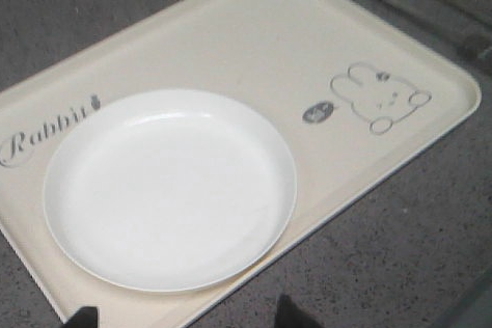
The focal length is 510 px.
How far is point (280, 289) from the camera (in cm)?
33.6
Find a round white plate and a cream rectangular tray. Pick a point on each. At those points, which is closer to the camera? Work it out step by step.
Round white plate: at (170, 191), depth: about 38.0 cm
Cream rectangular tray: at (357, 98), depth: about 42.8 cm
Depths: 38.0 < 42.8
Closer: round white plate
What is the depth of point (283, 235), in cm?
35.5
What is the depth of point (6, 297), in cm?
34.4
